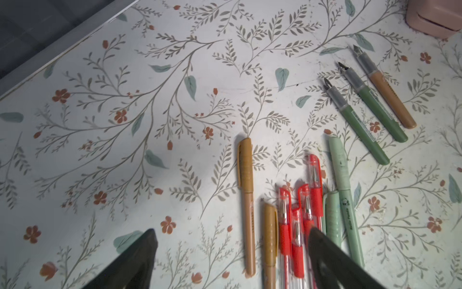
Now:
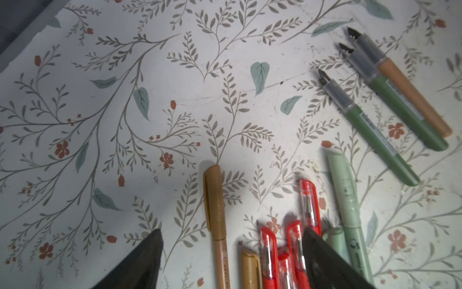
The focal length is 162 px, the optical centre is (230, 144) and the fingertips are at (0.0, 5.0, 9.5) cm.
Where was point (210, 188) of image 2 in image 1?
[242, 154]
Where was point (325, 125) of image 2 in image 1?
[327, 118]
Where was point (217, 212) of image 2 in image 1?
[247, 171]
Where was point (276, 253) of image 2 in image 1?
[290, 206]
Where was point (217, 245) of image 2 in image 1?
[247, 197]
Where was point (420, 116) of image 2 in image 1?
[391, 117]
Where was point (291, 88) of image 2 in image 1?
[304, 89]
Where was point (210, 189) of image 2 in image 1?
[242, 155]
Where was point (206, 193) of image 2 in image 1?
[239, 158]
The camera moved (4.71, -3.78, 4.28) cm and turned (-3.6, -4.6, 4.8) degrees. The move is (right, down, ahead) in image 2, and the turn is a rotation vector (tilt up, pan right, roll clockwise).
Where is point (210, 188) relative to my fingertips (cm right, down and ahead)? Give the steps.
Same point in image 1: (242, 154)
Lens distortion: small
Corrected for the turn = (242, 154) rotated by (3.6, 4.6, -4.8) degrees = (256, 142)
Disparity in x = 256 - 210 = 46 px
Pixels from centre = 256 - 230 = 26 px
Depth = (focal length * move right - pixels from centre * move ahead) / disparity = (162 * 4.71 - 26 * 4.28) / 46 = (763.02 - 111.28) / 46 = 651.74 / 46 = 14.2 cm
Right of the camera ≈ -1.8 cm
Down from the camera ≈ 3.6 cm
From the fingertips = (right, down, depth) - fingertips = (-1.8, 3.6, 14.2) - (0.0, 5.0, 9.5) = (-1.8, -1.4, 4.7) cm
If I closed now, would that point be between the fingertips? no
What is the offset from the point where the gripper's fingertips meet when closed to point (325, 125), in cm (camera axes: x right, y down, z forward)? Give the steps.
Same point in image 1: (327, 118)
Lens distortion: small
Corrected for the turn = (327, 118) rotated by (3.6, 4.6, -4.8) degrees = (344, 97)
Disparity in y = 97 - 125 = -28 px
Pixels from centre = 97 - 144 = -47 px
Depth = (focal length * move down - pixels from centre * move ahead) / disparity = (162 * (-3.78) - (-47) * 4.28) / (-28) = (-612.36 - (-201.16)) / (-28) = -411.2 / (-28) = 14.7 cm
Right of the camera = (x - centre x) * depth / focal length = (325 - 230) * 14.7 / 162 = 8.6 cm
Down from the camera = (y - centre y) * depth / focal length = (125 - 144) * 14.7 / 162 = -1.7 cm
From the fingertips = (right, down, depth) - fingertips = (8.6, -1.7, 14.7) - (0.0, 5.0, 9.5) = (8.6, -6.7, 5.2) cm
If I closed now, would that point be between the fingertips? no
